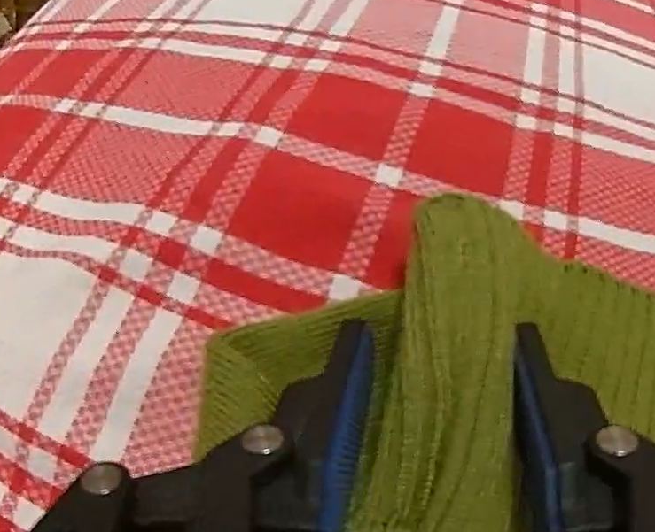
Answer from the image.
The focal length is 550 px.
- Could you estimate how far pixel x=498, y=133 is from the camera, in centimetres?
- The camera is separated from pixel x=498, y=133 by 16.5 centimetres.
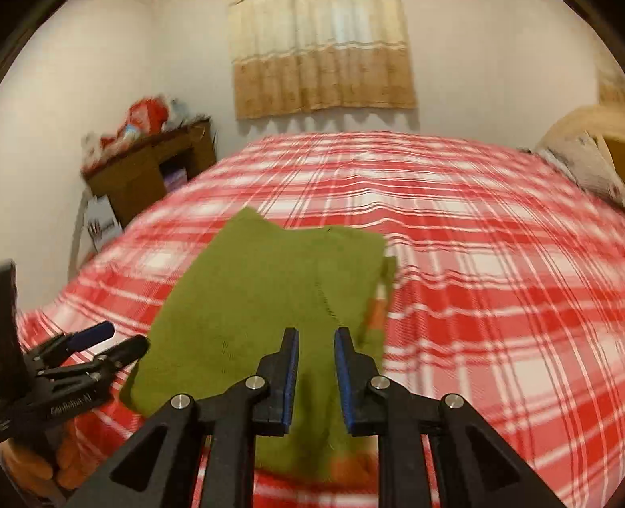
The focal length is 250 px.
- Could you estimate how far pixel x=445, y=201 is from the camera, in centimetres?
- The camera is separated from pixel x=445, y=201 by 40.0 centimetres.
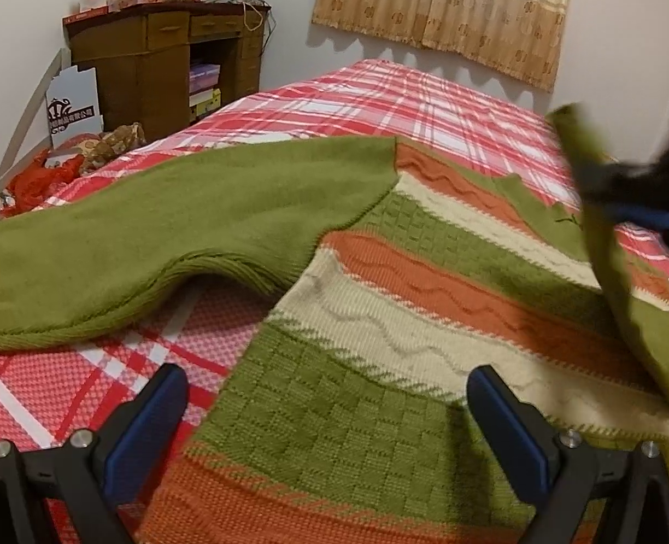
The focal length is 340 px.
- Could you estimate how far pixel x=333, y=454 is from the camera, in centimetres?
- The camera is separated from pixel x=333, y=454 by 9.1 centimetres.
